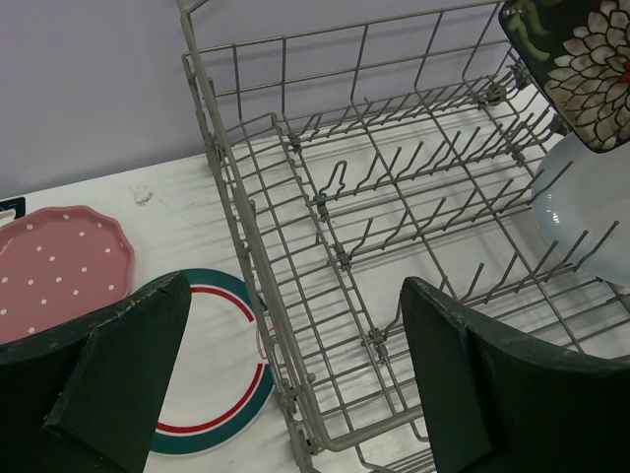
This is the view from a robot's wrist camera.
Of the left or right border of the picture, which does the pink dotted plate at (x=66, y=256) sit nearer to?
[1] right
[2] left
2
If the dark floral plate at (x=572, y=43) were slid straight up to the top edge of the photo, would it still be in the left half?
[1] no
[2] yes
1
